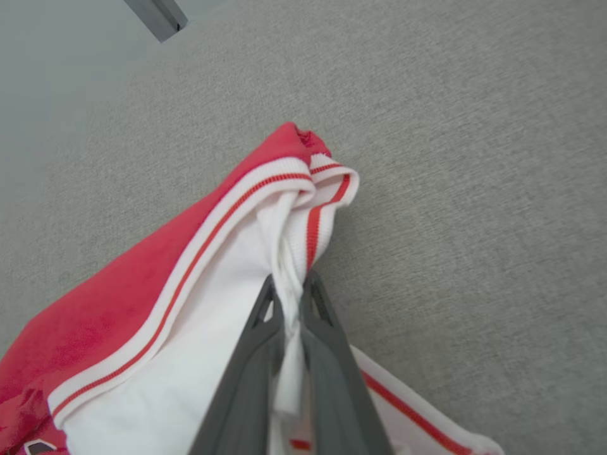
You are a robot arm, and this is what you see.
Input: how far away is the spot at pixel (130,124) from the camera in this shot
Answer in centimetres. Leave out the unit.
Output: 25.1
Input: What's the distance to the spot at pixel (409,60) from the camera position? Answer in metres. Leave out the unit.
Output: 0.182
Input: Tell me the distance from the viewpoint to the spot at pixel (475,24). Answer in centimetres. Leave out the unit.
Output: 18.0
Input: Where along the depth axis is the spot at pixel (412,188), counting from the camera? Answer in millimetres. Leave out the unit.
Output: 151
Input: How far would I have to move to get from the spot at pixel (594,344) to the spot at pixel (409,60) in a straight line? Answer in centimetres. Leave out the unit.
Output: 15.9
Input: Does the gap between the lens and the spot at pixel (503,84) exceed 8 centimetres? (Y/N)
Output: Y
